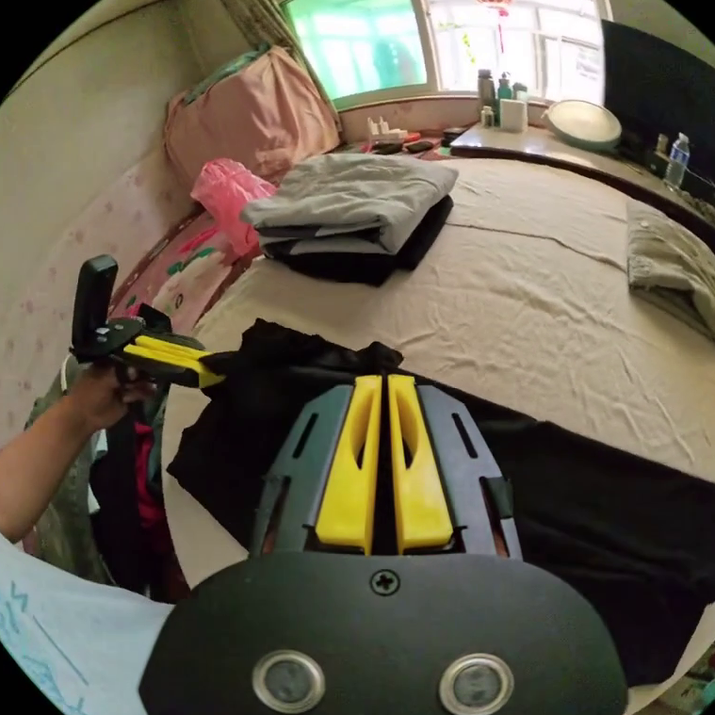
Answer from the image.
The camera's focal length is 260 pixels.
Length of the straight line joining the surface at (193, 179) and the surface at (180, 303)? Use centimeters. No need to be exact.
about 149 cm
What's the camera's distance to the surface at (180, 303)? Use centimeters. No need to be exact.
about 85 cm
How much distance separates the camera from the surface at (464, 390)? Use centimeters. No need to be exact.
about 29 cm
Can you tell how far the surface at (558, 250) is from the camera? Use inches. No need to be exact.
about 15 in
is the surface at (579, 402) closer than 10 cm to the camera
no
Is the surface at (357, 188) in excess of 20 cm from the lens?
yes
